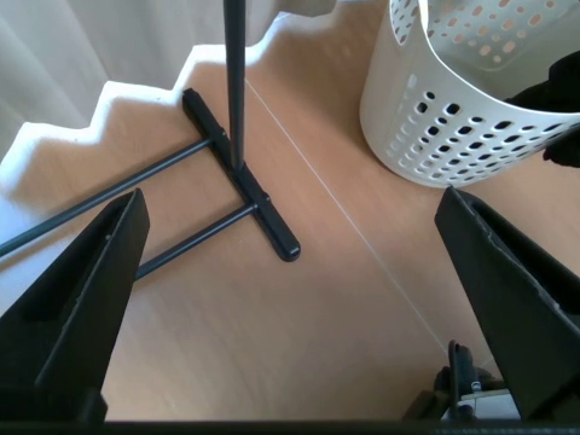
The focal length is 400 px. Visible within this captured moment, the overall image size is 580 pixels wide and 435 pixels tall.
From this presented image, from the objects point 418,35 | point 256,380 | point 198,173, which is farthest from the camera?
point 198,173

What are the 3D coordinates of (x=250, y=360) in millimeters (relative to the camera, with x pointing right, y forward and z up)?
(-71, 691, -251)

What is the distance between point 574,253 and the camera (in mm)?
834

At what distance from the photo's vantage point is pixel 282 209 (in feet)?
2.603

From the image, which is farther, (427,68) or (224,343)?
(224,343)

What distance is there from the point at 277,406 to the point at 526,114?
578 millimetres

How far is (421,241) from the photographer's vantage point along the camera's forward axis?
0.805 metres

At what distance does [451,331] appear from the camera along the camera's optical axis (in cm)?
75.3

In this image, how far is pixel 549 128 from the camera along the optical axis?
1.885ft

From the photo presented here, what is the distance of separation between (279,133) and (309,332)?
0.413m

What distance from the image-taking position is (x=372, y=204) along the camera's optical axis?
81.9 centimetres

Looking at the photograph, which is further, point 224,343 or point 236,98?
point 224,343

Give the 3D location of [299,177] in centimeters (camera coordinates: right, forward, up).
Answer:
(1.6, 82.1, 8.4)

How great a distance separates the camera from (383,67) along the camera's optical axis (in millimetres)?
649

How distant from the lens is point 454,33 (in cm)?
86.2

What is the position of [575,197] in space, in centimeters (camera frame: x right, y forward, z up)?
(60.5, 87.8, 4.2)

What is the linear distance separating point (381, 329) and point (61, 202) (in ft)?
2.158

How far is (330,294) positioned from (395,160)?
0.285 meters

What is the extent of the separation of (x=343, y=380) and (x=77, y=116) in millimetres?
690

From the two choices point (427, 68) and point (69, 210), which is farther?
point (69, 210)

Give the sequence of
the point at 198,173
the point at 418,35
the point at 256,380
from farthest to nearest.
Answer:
1. the point at 198,173
2. the point at 256,380
3. the point at 418,35

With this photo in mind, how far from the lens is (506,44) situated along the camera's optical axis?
2.765 ft

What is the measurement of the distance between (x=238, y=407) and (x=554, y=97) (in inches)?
27.15
